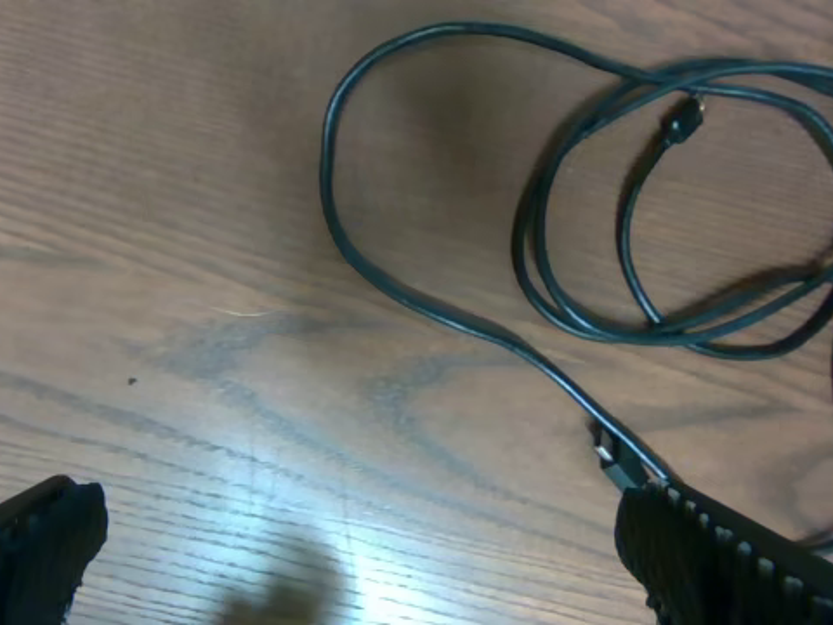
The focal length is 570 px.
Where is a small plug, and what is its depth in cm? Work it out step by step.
Position in the image: (684, 118)
Edge pixels: (664, 140), (702, 102)
Size in pixels = √((702 - 664)² + (140 - 102)²) = 54 px
Real size ≈ 2.8 cm
Distance = focal length · real size / size in pixels = 570 · 2.8 / 54 = 29.6 cm
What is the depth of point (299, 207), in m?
0.28
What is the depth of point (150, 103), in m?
0.29
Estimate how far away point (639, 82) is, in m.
0.30
